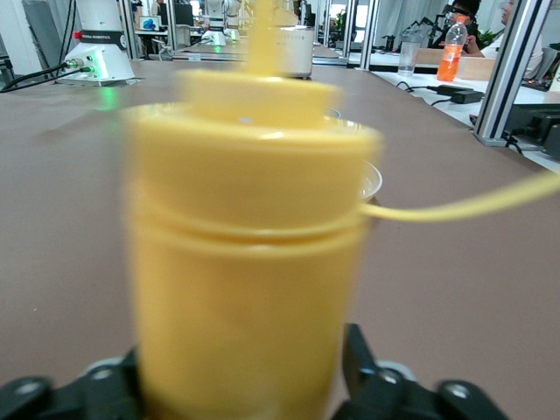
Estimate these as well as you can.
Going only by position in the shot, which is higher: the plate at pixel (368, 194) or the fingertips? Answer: The plate at pixel (368, 194)
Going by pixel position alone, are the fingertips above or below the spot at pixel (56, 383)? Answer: Above
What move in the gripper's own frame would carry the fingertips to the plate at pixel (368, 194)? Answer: 115 mm right, 52 mm up and 241 mm forward
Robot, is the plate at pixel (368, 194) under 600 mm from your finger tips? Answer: Yes
